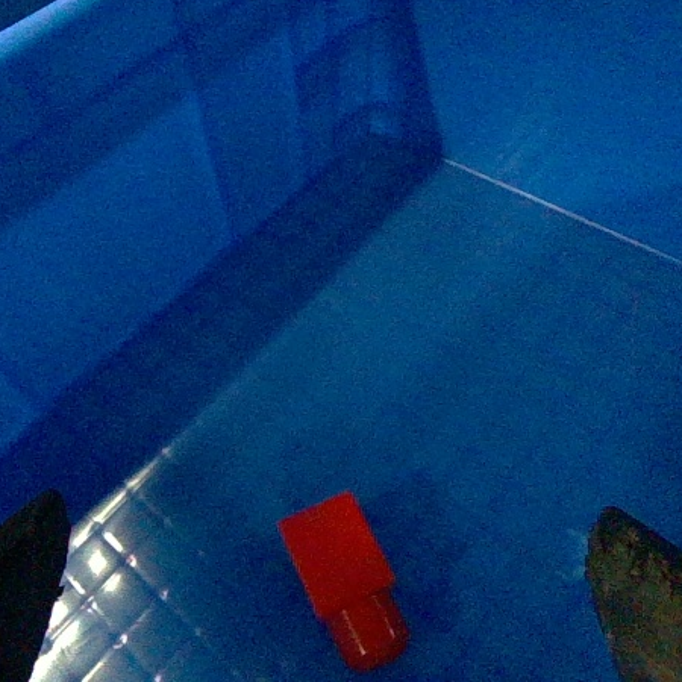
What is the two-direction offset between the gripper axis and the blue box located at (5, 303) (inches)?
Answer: Left 4.6 inches and down 1.7 inches.
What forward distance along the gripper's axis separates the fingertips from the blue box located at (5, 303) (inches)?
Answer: 5.6 inches.
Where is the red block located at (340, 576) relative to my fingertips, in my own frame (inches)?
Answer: Right 0.6 inches, down 4.3 inches and forward 2.5 inches.
